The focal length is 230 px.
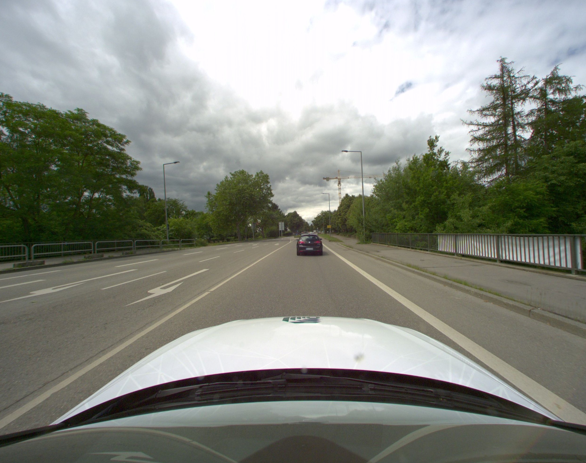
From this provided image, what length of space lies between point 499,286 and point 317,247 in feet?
31.3

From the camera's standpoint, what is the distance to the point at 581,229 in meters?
12.1

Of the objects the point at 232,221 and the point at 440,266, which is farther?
the point at 232,221

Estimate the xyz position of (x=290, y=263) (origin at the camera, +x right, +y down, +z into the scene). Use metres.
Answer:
(-0.12, 1.59, 11.47)

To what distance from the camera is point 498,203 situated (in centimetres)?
1343

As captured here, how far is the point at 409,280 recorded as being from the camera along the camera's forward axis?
675 centimetres

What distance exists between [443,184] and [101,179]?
91.9 feet

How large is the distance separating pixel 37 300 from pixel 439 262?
12.6 meters

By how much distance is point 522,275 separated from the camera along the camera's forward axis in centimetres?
614

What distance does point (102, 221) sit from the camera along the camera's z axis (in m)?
21.1

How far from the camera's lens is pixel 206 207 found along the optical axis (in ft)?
149

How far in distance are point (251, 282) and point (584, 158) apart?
67.7ft

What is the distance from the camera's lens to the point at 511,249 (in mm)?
7317

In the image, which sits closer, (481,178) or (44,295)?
(44,295)

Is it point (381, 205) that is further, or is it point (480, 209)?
point (381, 205)

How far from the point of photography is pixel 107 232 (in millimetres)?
21671

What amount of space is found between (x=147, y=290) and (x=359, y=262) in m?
8.61

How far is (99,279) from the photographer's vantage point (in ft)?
27.1

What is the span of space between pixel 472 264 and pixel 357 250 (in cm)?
856

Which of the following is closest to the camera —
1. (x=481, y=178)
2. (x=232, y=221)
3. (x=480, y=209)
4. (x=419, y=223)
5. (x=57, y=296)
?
(x=57, y=296)

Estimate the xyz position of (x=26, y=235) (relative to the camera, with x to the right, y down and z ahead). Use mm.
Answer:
(-18814, 303, 16589)

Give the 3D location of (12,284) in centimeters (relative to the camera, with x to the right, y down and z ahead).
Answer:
(-911, 171, 764)

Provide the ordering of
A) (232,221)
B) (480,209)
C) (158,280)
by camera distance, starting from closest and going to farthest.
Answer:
(158,280), (480,209), (232,221)
